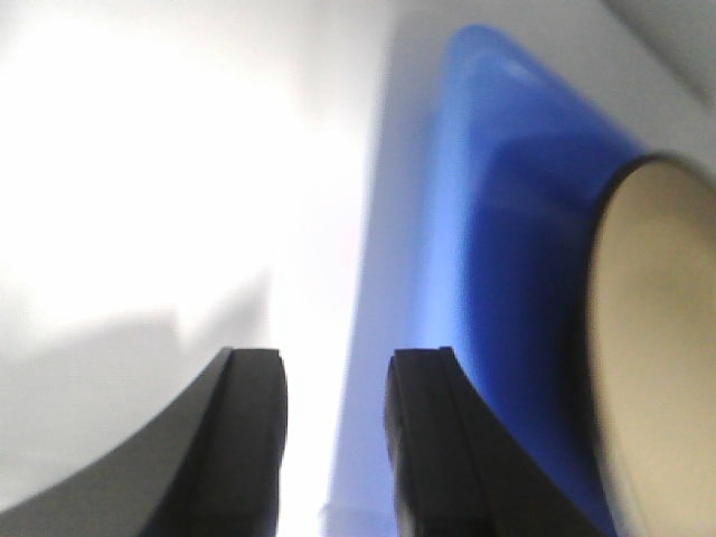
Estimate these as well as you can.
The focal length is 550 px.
Query: How far back from the lens is the spot at pixel column 652, row 105?
Result: 422 millimeters
Query: How far back from the lens is the spot at pixel column 222, row 411?
Result: 85 millimeters
Query: How far back from the lens is the spot at pixel column 201, row 490?
Result: 69 millimeters
Query: How far back from the lens is the spot at pixel column 666, row 460?
Result: 239 millimeters
Query: How far back from the lens is the spot at pixel column 348, row 218?
Result: 222 millimeters
Query: How far back from the lens is the spot at pixel column 267, row 316?
Result: 193 millimeters
Query: How far are the spot at pixel column 267, row 316 and the spot at pixel column 348, row 218 from each other?
Result: 54 millimeters
